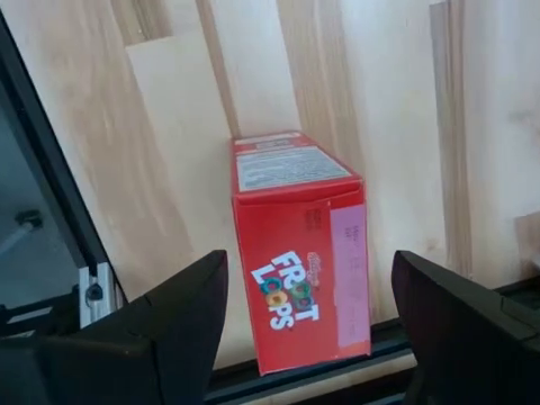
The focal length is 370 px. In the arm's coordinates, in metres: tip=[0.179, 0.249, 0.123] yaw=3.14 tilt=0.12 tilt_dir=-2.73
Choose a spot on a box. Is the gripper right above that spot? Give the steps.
Box: at (298, 198)
Spot straight below the gripper: (307, 252)
Gap right in the image: about -0.004 m
Gap up in the image: about 0.018 m
Image right, in the arm's axes = (cos(yaw), sin(yaw)) = (cos(3.14), sin(3.14)) = (-1.000, 0.002)
Image up, in the arm's axes = (-sin(yaw), cos(yaw)) = (-0.002, -1.000)
Move = gap right * image right + gap up * image up = -0.004 * (-1.000, 0.002) + 0.018 * (-0.002, -1.000) = (0.004, -0.018) m
New position = tip + move = (0.179, 0.249) + (0.004, -0.018) = (0.183, 0.231) m
Distance to move = sqrt(0.004^2 + (-0.018)^2) = 0.018 m
Lined up (within 0.02 m)? 0.018 < 0.02, so yes
